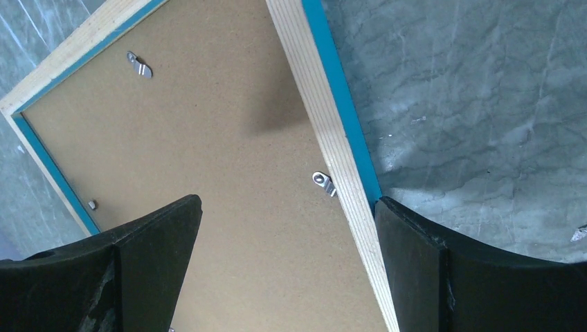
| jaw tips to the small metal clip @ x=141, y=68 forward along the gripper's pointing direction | 8.8 cm. |
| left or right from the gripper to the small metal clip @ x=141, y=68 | Left. |
